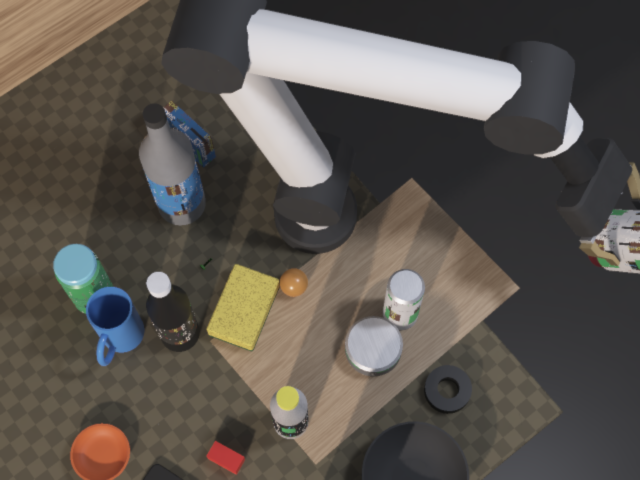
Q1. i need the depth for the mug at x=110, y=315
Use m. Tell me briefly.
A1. 1.67 m from the camera.

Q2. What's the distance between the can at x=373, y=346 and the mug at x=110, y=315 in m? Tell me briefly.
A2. Roughly 0.40 m in a straight line.

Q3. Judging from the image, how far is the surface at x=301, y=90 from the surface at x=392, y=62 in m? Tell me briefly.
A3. It's about 1.56 m.

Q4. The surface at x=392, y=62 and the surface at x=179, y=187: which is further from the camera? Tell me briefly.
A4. The surface at x=179, y=187.

